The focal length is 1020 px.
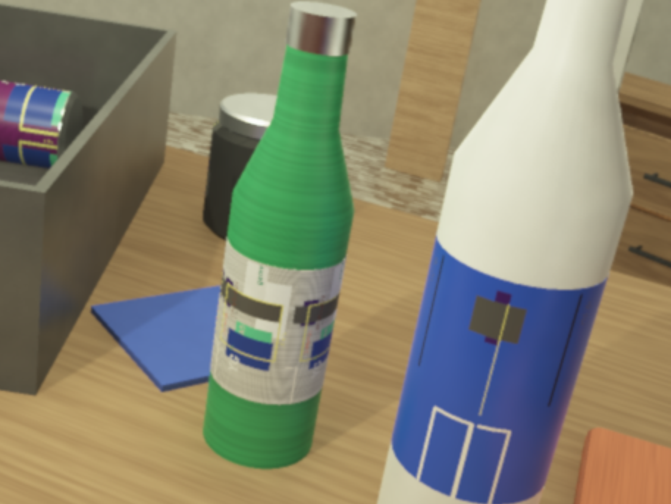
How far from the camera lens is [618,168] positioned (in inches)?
16.33

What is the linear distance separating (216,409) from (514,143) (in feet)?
0.702

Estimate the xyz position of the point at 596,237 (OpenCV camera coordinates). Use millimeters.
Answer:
(105, -6, 415)

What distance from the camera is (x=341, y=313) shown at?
27.55 inches

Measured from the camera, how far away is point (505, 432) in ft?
1.464

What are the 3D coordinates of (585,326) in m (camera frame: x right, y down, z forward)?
(0.106, 0.032, 0.438)

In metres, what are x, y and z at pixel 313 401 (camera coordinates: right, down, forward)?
(-0.011, 0.077, 0.524)

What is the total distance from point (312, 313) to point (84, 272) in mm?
202

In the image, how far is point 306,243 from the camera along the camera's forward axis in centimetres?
47.3

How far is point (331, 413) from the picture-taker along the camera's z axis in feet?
1.912

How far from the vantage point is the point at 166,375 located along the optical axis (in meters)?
0.581

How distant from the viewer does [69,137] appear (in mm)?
830

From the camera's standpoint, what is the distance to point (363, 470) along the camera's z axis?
1.764ft

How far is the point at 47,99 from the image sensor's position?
2.678 ft
